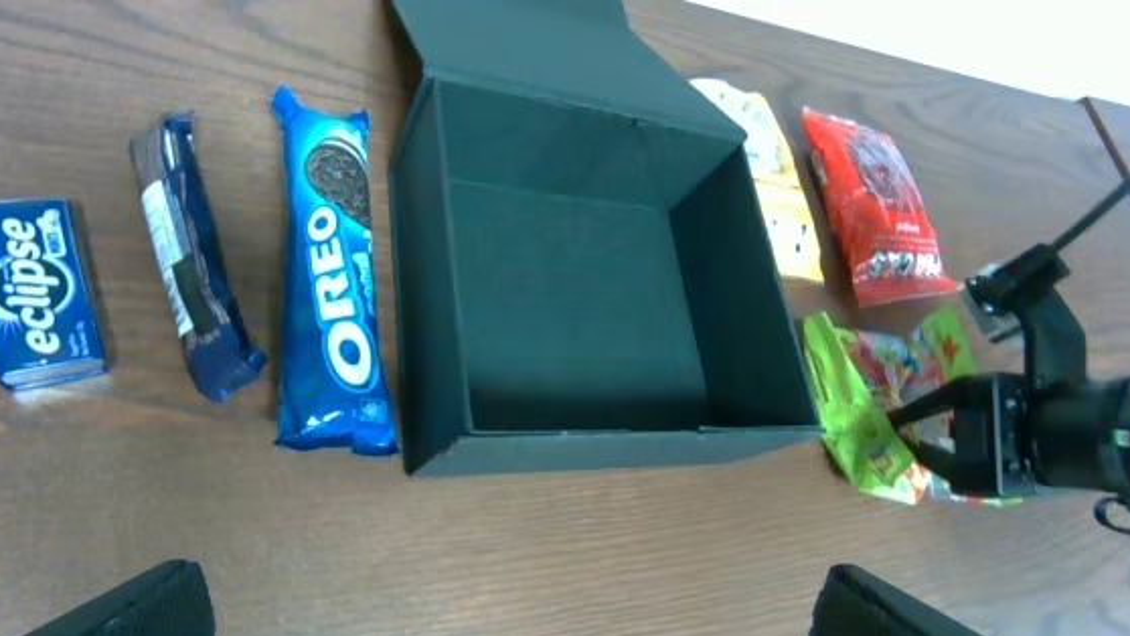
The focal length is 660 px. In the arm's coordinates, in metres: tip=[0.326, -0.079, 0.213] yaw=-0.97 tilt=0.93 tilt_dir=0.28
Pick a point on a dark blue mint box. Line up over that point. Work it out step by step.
Dark blue mint box: at (27, 260)
Going straight down, the gripper lands at: (300, 630)
Gap right in the image ≈ -0.131 m
Gap up in the image ≈ 0.140 m
Image right, in the arm's axes = (cos(yaw), sin(yaw)) = (cos(-0.97), sin(-0.97)) = (0.565, -0.825)
Image up, in the arm's axes = (-sin(yaw), cos(yaw)) = (0.825, 0.565)
Move = gap right × image right + gap up × image up = -0.131 × (0.565, -0.825) + 0.140 × (0.825, 0.565) = (0.041, 0.187) m
New position = tip + move = (0.326, -0.079) + (0.041, 0.187) = (0.367, 0.108) m
Length of the move = √(0.041² + 0.187²) = 0.191 m
Lined up before moving (within 0.02 m)? 0.191 ≥ 0.02, so no
